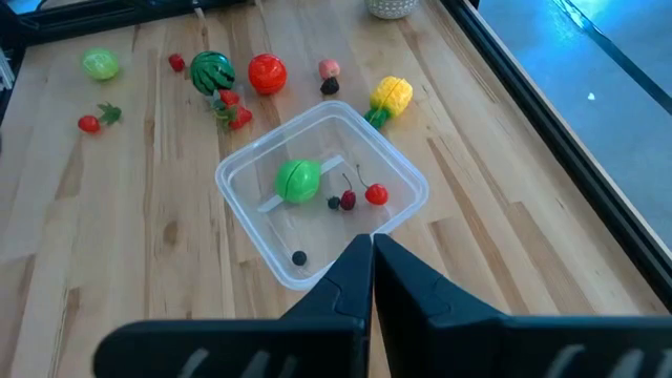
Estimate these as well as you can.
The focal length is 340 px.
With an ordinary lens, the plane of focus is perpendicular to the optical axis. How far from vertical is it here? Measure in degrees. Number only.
60
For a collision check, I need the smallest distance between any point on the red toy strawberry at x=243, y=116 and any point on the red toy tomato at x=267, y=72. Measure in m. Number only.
0.04
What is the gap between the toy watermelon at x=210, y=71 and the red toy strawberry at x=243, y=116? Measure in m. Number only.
0.04
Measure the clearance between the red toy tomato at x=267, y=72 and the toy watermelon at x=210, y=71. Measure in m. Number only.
0.02
